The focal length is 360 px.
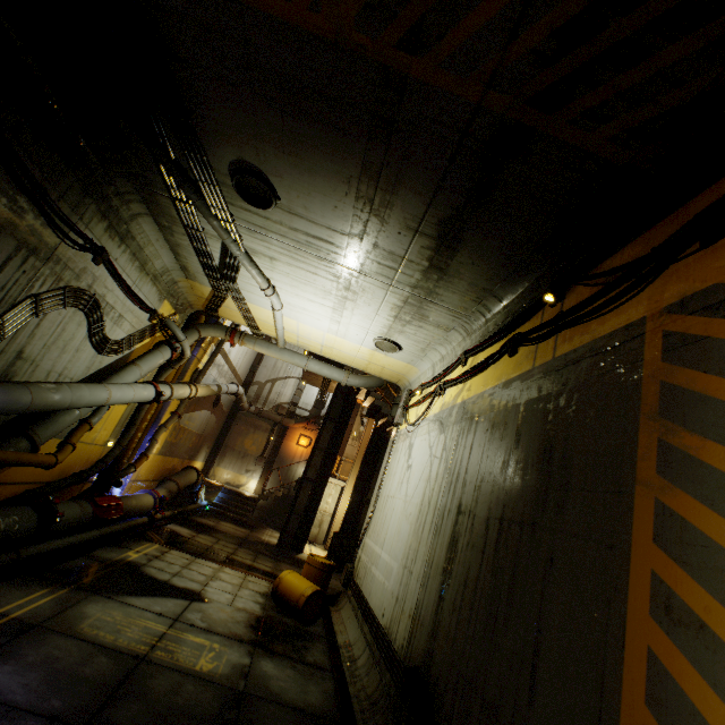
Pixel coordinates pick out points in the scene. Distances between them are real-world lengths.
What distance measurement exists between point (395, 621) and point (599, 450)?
5.11 m

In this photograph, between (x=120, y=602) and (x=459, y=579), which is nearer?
(x=459, y=579)

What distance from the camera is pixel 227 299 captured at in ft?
37.0

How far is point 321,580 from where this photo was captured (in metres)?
9.48

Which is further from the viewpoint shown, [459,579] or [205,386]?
[205,386]

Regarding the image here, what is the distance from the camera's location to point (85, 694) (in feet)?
13.5

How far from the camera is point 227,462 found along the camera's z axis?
74.2 ft

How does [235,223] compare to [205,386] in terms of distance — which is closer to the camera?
[235,223]

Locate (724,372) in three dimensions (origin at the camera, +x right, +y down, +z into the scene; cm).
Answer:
(254, 7, 255)

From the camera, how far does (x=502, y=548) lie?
13.9 ft

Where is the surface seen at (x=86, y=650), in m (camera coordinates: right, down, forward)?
(-3.70, 3.86, 4.86)

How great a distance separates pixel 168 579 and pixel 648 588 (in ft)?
29.9

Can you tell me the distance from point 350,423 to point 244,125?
20.7m

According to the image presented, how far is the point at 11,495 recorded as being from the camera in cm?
784

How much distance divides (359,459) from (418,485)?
1392 centimetres

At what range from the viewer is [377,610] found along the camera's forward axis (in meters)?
7.52

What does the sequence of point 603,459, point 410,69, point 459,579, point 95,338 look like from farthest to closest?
point 95,338
point 459,579
point 410,69
point 603,459

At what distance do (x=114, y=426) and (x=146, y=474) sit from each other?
14.7 ft

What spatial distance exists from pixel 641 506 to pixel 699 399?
0.90 meters

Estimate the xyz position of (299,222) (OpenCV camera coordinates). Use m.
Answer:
(-1.17, -2.60, 6.73)

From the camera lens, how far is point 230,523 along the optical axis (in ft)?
56.3

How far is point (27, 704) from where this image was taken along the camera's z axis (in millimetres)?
3740

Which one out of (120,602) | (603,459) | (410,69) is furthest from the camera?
(120,602)
